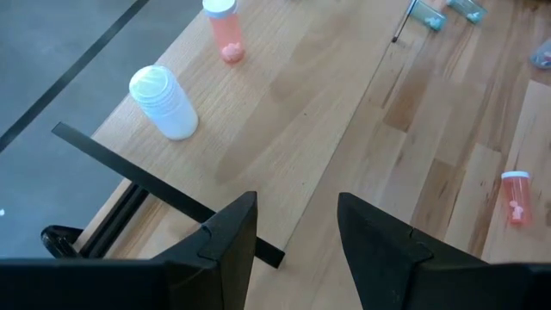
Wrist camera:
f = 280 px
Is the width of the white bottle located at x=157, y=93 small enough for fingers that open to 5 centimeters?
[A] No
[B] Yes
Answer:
[B]
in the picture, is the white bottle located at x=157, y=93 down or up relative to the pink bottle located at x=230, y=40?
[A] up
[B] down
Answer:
[B]
